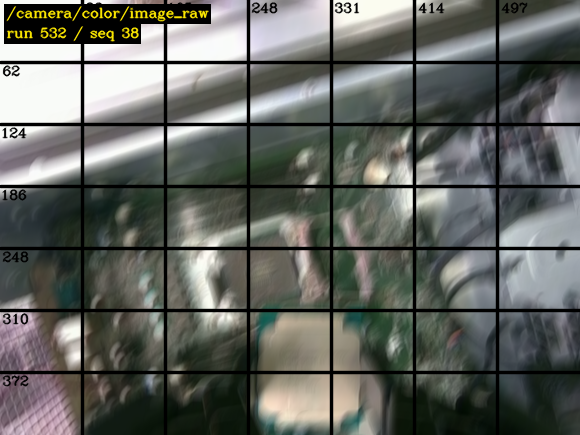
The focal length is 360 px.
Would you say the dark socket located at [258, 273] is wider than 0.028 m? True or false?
True

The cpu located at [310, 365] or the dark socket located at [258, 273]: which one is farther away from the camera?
The dark socket

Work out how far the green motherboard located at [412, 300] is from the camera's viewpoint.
0.301 m

